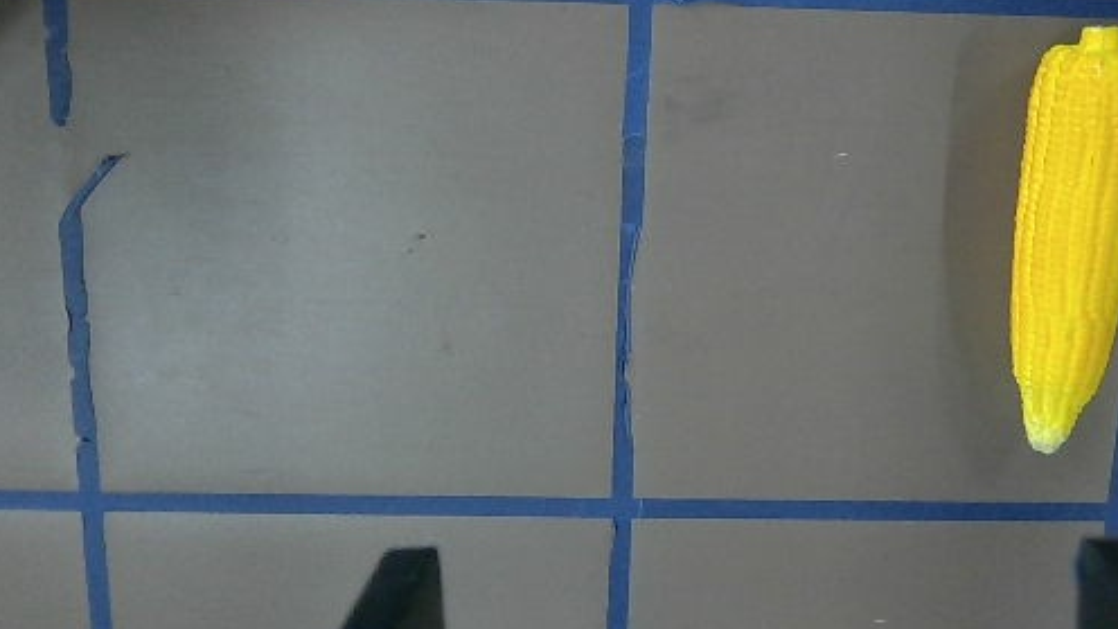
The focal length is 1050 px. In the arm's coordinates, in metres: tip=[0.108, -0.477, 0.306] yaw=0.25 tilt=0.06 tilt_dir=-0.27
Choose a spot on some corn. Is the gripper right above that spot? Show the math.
Corn: at (1094, 91)
Going straight down, the gripper lands at: (675, 229)
Error right in the image ≈ 0.166 m
Error up in the image ≈ 0.059 m
Image right, in the arm's axes = (cos(yaw), sin(yaw)) = (cos(0.25), sin(0.25)) = (0.969, 0.247)
Image up, in the arm's axes = (-sin(yaw), cos(yaw)) = (-0.247, 0.969)
Move = error right · image right + error up · image up = 0.166 · (0.969, 0.247) + 0.059 · (-0.247, 0.969) = (0.146, 0.098) m
New position = tip + move = (0.108, -0.477) + (0.146, 0.098) = (0.254, -0.379) m
Distance to move = √(0.146² + 0.098²) = 0.176 m
Lined up (within 0.02 m)? 0.176 ≥ 0.02, so no
